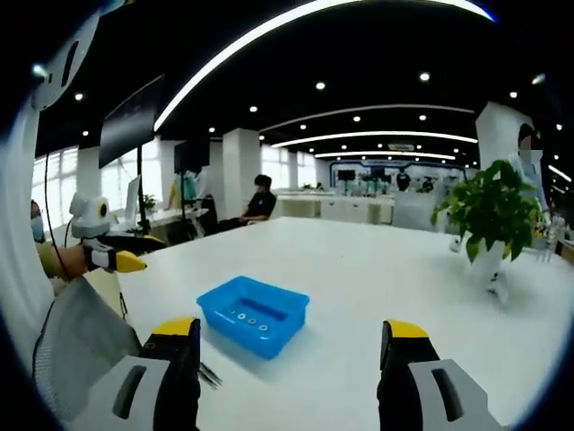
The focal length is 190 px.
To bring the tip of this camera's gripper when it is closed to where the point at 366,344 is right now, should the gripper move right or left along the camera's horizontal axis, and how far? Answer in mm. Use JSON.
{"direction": "right", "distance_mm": 116}

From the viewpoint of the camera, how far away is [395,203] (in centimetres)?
149.2

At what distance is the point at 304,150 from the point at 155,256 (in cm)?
530.0

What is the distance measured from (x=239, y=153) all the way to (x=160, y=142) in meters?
1.896

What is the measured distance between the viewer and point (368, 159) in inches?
186.88

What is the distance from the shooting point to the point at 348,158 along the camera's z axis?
16.306 ft

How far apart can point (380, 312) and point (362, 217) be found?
243.2cm

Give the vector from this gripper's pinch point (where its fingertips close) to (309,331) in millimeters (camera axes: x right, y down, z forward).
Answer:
(30, 109, 161)

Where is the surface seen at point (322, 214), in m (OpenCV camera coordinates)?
(0.508, -0.247, 2.912)

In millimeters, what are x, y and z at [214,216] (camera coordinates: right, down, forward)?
(-1032, -182, 2469)

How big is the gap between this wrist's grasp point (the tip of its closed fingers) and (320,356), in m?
0.166

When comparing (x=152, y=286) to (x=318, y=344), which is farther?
(x=152, y=286)

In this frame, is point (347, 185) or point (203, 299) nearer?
point (203, 299)

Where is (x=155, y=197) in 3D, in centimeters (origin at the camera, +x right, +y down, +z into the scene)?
(-281.4, -67.4, 322.0)

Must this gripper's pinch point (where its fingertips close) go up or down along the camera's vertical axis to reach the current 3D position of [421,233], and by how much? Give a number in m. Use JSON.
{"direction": "up", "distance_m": 0.042}

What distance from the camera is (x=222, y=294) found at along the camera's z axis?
34.0 centimetres

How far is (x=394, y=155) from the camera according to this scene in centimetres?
443.3

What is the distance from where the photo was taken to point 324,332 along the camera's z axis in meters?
0.281

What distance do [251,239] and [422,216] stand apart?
144.3 centimetres

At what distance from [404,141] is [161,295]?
5.719 m

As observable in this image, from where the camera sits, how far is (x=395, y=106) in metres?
2.713

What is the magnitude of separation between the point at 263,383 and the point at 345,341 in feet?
0.471

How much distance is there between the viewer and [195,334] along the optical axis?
11.9 centimetres

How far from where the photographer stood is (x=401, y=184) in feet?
14.424

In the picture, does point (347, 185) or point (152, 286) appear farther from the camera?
point (347, 185)

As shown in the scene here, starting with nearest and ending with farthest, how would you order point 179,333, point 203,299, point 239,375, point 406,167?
point 179,333 < point 239,375 < point 203,299 < point 406,167

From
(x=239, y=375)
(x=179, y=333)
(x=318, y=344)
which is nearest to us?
(x=179, y=333)
